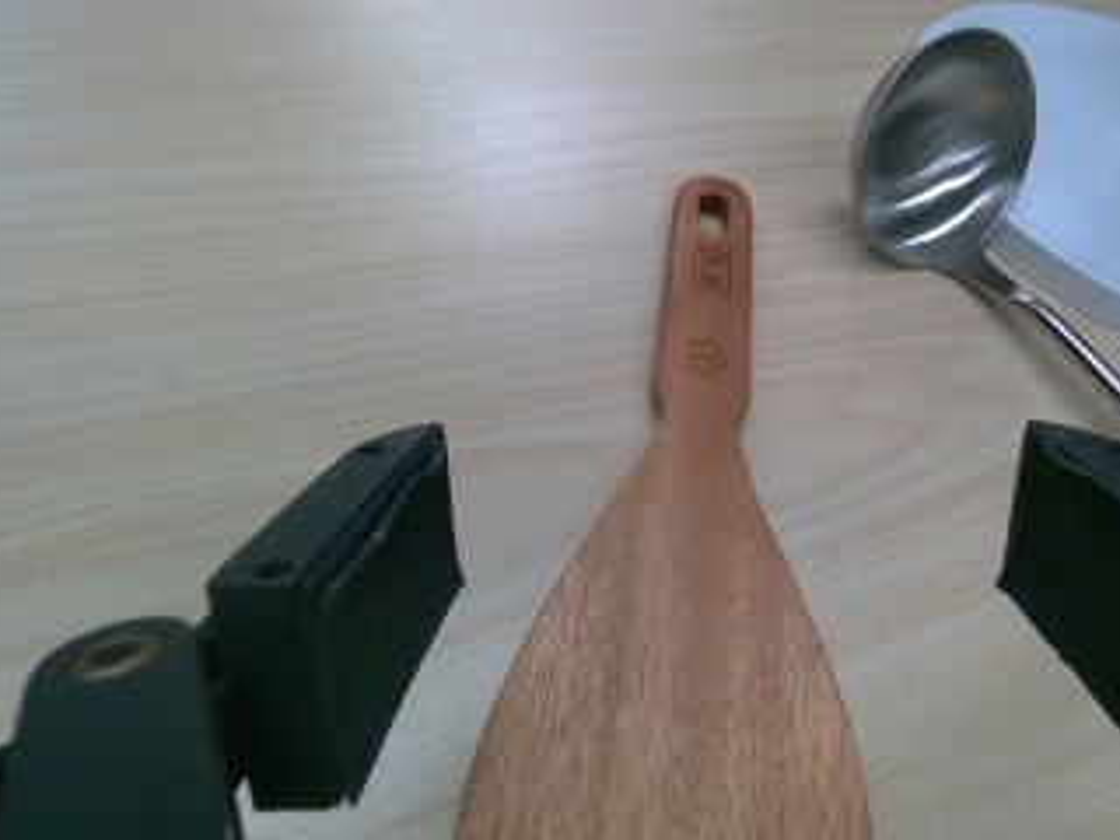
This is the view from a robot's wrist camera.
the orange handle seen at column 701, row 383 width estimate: 2.3 cm
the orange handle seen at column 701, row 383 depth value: 19.1 cm
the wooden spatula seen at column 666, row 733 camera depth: 14.3 cm
